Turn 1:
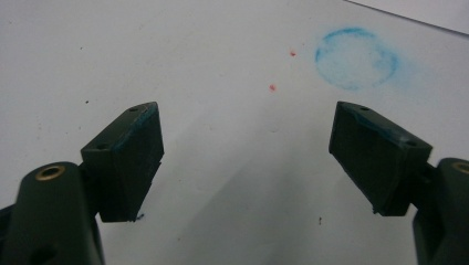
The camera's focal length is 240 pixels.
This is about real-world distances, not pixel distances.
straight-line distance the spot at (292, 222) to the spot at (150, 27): 0.19 m
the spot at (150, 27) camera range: 0.20 m
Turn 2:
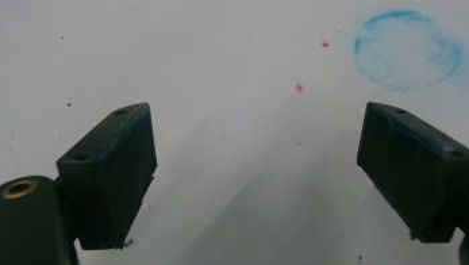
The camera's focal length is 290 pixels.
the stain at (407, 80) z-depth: 0.13 m
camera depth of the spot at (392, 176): 0.09 m
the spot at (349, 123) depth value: 0.13 m
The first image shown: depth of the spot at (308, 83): 0.14 m
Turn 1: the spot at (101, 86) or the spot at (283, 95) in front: The spot at (283, 95)
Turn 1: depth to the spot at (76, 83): 0.19 m
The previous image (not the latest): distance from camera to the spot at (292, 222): 0.11 m
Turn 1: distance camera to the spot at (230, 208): 0.12 m
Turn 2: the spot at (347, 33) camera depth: 0.15 m
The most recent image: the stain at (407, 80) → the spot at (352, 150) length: 0.04 m
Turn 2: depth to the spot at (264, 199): 0.12 m
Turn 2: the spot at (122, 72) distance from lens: 0.18 m
